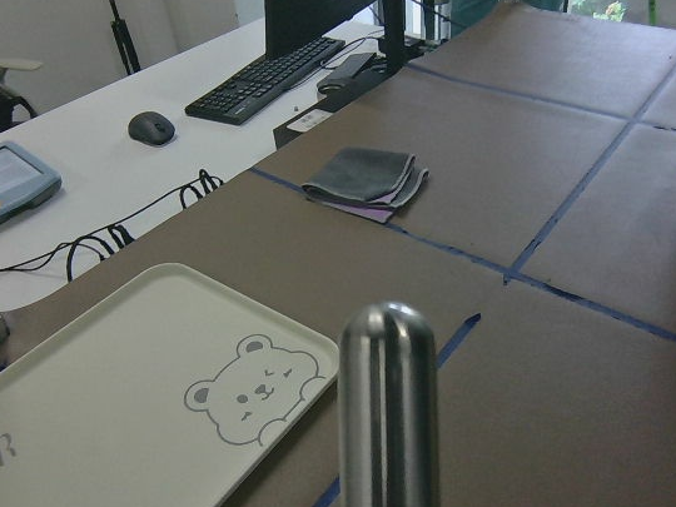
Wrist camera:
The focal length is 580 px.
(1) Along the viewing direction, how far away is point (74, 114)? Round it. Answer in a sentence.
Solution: The camera sees point (74, 114) at a depth of 110 cm.
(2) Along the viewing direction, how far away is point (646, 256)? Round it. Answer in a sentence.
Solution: The camera sees point (646, 256) at a depth of 55 cm.
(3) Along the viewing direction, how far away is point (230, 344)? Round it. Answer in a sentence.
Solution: The camera sees point (230, 344) at a depth of 53 cm.
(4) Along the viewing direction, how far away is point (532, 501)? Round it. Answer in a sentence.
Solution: The camera sees point (532, 501) at a depth of 40 cm.
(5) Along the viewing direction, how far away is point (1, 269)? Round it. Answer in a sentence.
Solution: The camera sees point (1, 269) at a depth of 80 cm.
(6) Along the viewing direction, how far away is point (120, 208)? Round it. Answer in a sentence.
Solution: The camera sees point (120, 208) at a depth of 87 cm.
